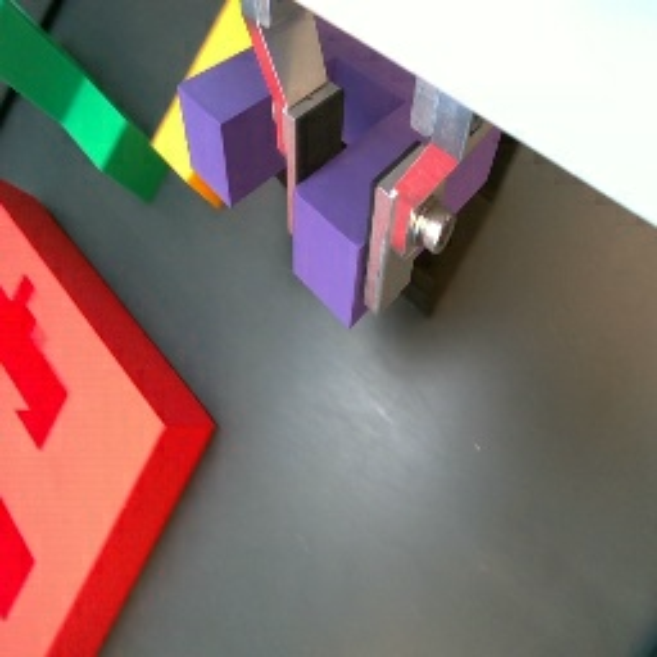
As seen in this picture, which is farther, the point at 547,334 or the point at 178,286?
the point at 178,286

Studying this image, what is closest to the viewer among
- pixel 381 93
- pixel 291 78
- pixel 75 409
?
pixel 291 78

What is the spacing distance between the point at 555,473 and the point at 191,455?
0.20 metres

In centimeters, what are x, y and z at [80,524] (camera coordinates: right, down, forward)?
(-13.3, 8.1, 22.1)

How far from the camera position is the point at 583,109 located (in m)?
0.06

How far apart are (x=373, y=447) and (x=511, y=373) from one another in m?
0.08

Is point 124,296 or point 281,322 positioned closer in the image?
point 281,322

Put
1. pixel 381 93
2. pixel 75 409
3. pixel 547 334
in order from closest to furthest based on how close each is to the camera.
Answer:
pixel 381 93 < pixel 547 334 < pixel 75 409

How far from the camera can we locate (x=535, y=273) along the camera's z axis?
0.702ft

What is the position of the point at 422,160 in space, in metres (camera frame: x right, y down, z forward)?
(0.030, -0.038, 0.118)

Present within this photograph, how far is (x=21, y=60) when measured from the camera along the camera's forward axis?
0.800 ft

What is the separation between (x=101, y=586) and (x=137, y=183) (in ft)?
0.65

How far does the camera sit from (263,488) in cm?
24.7

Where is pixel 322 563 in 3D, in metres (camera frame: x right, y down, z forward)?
(0.001, 0.100, 0.231)

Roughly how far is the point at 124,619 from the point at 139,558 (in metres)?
0.04

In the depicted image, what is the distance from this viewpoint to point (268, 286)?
263mm

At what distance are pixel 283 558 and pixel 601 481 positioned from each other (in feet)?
0.56

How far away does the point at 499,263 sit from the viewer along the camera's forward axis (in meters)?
0.22

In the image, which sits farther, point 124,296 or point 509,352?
point 124,296

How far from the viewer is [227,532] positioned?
251 mm

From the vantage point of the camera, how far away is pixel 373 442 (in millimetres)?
230

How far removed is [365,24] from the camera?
80 mm

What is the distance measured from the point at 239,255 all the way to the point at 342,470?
126 millimetres
